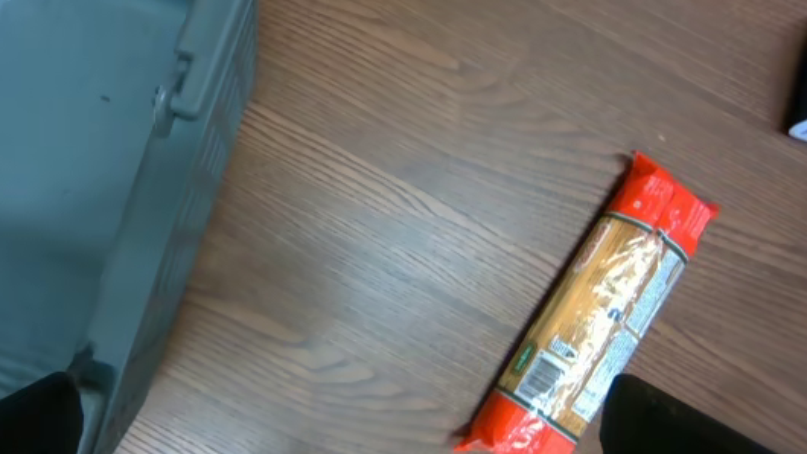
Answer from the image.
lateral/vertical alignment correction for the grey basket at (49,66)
Jog 240 millimetres left and 12 millimetres up.
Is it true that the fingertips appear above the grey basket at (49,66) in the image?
No.
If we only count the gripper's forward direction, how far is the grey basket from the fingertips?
The grey basket: 360 millimetres.
